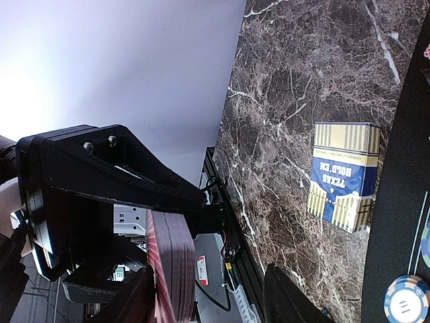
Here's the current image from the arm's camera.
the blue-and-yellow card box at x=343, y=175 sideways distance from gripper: 11.3 cm right.
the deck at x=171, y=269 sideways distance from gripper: 1.4 cm left.
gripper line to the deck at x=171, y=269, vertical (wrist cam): 1.6 cm up.
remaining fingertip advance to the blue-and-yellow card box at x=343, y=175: 8.9 cm.
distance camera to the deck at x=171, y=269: 8.0 cm.
